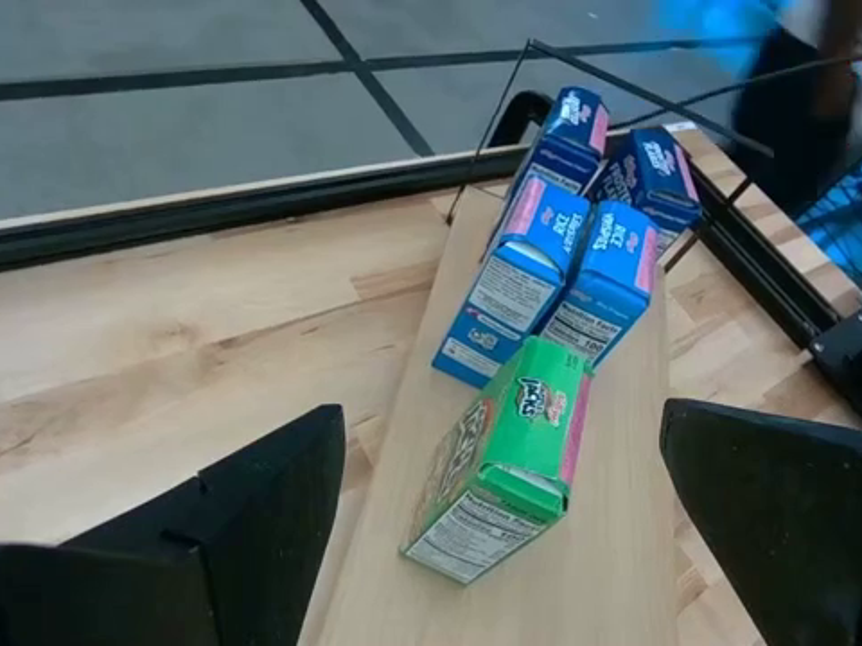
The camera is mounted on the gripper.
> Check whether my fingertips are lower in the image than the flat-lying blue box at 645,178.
Yes
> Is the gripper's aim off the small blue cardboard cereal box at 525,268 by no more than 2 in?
Yes
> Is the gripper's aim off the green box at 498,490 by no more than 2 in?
No
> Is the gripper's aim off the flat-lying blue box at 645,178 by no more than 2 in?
No
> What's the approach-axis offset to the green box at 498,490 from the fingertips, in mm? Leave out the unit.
96
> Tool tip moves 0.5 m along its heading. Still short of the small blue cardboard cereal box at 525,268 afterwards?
No
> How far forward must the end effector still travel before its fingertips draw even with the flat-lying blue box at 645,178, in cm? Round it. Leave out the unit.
30
